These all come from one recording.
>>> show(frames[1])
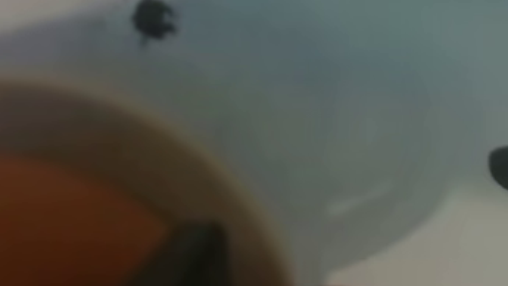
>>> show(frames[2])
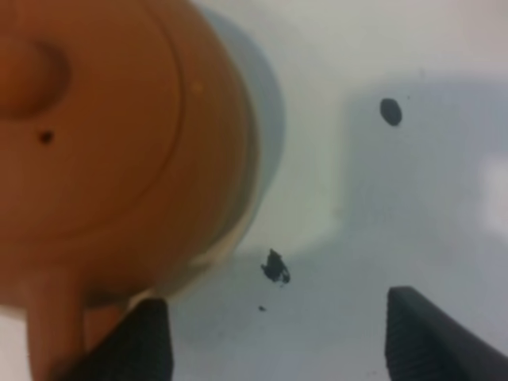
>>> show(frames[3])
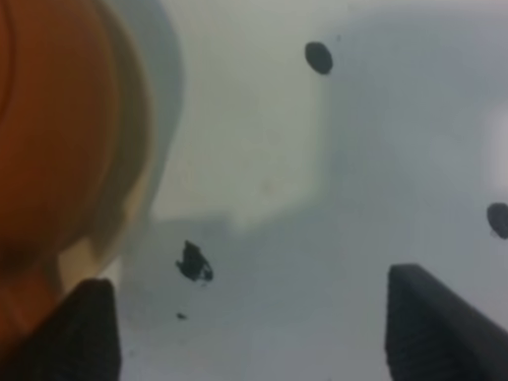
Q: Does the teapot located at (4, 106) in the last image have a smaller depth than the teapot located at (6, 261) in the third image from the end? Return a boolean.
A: true
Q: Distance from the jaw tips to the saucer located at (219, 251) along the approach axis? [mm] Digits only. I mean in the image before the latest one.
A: 38
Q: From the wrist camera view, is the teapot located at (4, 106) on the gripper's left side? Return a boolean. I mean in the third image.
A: true
